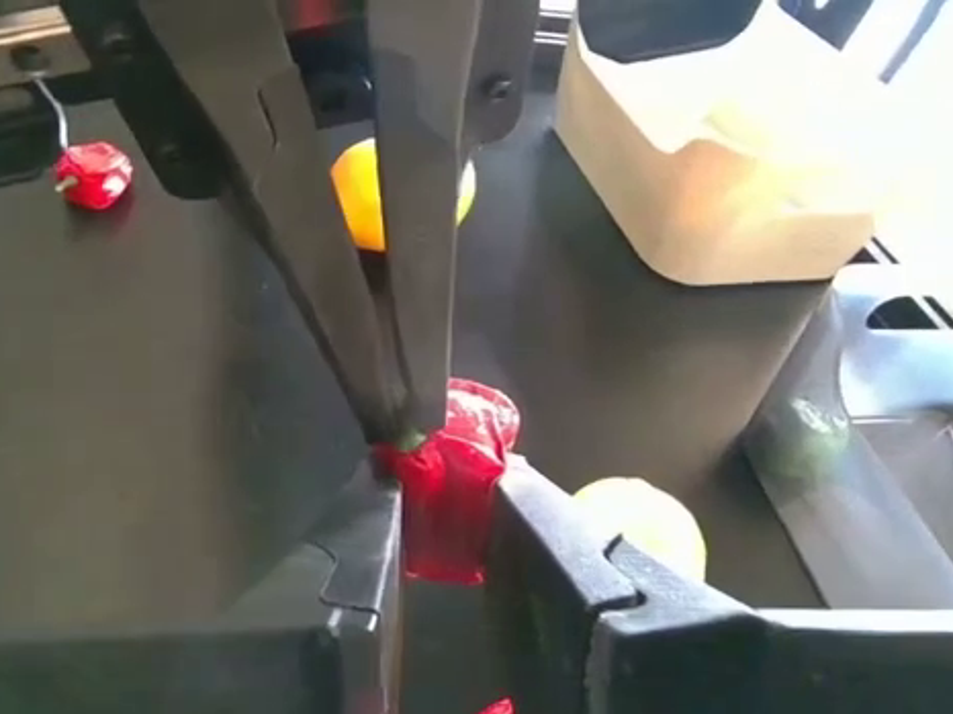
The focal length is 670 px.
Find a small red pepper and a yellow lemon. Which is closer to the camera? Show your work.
Small red pepper: pixel (91, 170), depth ≈ 31.5 cm
Yellow lemon: pixel (637, 512), depth ≈ 20.0 cm
Comparison: 20.0 < 31.5
Answer: yellow lemon
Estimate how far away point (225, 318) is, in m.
0.294
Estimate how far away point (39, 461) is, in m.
0.237
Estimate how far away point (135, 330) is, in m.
0.283
